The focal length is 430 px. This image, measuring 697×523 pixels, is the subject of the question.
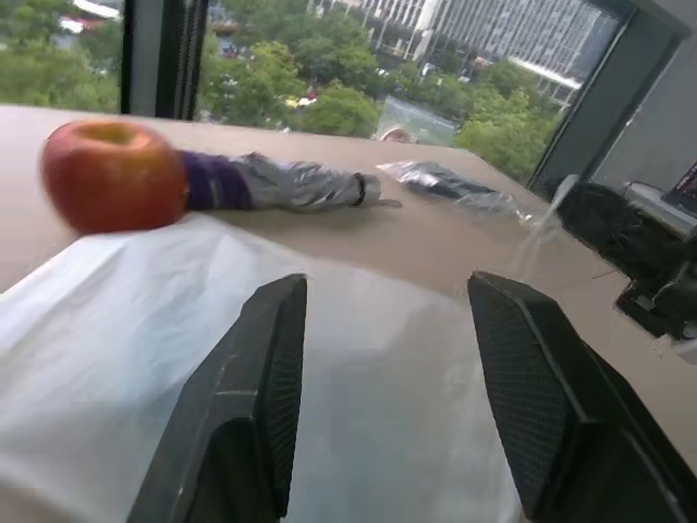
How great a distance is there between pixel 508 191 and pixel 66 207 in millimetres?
615

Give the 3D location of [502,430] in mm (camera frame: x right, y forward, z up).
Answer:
(30, 81, -32)

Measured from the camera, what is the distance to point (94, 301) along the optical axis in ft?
0.56

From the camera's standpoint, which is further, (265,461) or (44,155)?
(44,155)

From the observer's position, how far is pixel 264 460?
0.06 metres

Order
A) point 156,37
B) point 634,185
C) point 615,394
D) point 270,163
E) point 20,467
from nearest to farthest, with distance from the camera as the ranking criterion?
point 615,394, point 20,467, point 270,163, point 156,37, point 634,185

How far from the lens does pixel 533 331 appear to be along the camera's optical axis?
7.0 centimetres

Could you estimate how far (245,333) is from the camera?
0.07m

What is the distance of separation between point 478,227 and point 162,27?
1.880ft

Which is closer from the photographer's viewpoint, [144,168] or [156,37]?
[144,168]

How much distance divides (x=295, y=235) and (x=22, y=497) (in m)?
0.26

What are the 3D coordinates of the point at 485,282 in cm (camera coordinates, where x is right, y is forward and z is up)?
(3.1, 9.7, -0.5)

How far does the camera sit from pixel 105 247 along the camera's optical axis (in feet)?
0.67

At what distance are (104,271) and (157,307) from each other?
0.110ft

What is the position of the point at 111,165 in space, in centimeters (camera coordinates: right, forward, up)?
(-13.6, 24.6, 5.7)

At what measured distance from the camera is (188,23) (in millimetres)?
650

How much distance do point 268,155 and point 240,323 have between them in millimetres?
435

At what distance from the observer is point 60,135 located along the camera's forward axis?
24.3cm

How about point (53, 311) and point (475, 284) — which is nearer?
point (475, 284)

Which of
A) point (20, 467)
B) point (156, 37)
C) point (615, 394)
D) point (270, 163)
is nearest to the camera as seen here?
point (615, 394)

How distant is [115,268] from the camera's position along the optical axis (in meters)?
0.19

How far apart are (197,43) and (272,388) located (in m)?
0.75

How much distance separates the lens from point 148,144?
0.887 feet
